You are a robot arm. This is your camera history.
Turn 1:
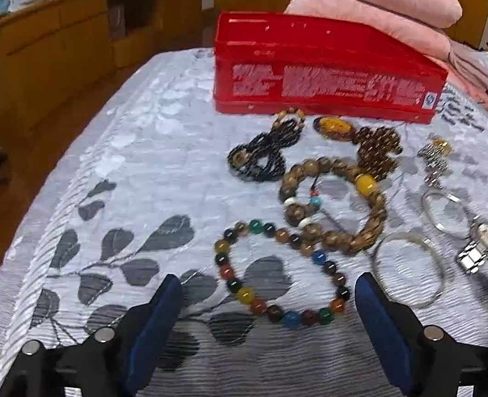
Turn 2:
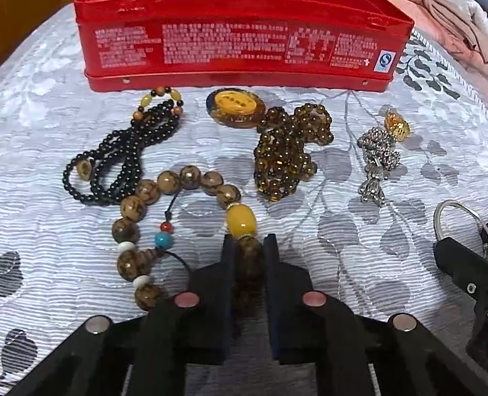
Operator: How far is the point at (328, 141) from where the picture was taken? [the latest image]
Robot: 17.2cm
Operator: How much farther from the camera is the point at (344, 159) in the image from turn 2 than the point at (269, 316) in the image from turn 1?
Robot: 4.8cm
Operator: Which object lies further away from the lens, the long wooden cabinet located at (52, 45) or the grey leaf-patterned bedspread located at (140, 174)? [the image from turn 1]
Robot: the long wooden cabinet
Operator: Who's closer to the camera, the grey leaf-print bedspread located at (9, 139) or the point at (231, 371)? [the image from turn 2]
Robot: the point at (231, 371)
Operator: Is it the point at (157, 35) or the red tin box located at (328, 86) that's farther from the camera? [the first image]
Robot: the point at (157, 35)
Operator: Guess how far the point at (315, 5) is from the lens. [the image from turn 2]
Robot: 14.9cm
